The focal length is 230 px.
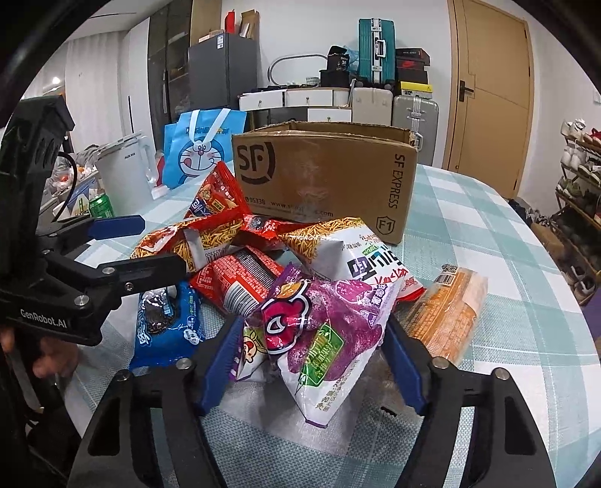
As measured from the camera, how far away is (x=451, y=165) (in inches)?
82.67

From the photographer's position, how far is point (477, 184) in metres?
0.47

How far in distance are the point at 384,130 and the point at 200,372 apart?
1.197ft

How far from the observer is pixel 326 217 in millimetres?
253

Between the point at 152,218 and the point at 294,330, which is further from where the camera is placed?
the point at 152,218

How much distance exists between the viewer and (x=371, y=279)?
0.14m

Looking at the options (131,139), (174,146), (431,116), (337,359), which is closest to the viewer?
(337,359)

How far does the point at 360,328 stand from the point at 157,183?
0.88 metres

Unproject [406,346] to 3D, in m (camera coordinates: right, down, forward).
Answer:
(0.038, 0.035, 0.083)

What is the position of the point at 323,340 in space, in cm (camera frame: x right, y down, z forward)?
(0.5, 3.4, 9.2)

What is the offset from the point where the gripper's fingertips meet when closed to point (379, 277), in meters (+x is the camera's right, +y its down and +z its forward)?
(0.043, -0.025, 0.015)

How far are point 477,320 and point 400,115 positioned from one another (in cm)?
196.1

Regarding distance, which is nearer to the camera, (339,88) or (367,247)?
(367,247)

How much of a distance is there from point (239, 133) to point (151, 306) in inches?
26.47

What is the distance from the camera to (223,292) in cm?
14.6

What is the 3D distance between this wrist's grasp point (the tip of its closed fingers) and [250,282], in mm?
49

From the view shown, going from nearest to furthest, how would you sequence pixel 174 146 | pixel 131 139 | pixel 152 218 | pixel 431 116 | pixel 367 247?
pixel 367 247 → pixel 152 218 → pixel 131 139 → pixel 174 146 → pixel 431 116

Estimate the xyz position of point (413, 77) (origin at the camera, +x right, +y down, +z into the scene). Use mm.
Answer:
(1061, -1902, 1658)

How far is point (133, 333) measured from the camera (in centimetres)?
14.3

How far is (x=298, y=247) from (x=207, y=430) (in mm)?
139

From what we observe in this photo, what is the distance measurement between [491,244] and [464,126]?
2.56 meters

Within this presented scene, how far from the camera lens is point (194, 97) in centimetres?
167.7

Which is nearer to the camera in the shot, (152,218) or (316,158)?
(316,158)

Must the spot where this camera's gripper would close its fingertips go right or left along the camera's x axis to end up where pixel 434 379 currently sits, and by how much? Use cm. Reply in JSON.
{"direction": "right", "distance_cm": 4.2}

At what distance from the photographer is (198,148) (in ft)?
1.93

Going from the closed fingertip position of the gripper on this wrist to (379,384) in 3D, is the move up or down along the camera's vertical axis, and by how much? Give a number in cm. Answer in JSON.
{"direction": "down", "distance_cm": 3.9}

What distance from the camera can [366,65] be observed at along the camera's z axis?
55.18 inches
